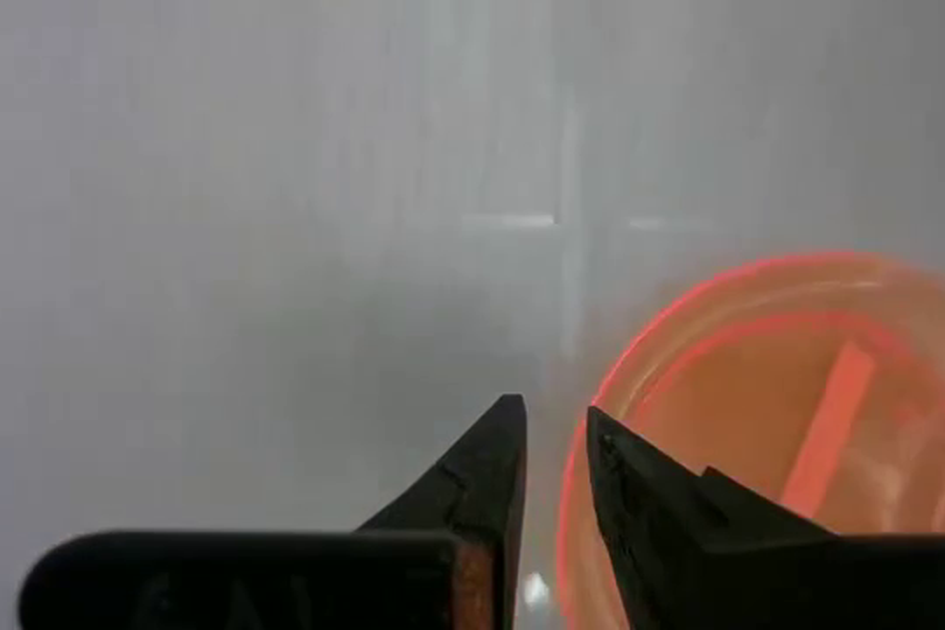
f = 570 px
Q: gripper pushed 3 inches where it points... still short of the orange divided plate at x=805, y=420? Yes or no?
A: No
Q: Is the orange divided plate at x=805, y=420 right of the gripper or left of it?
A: Right
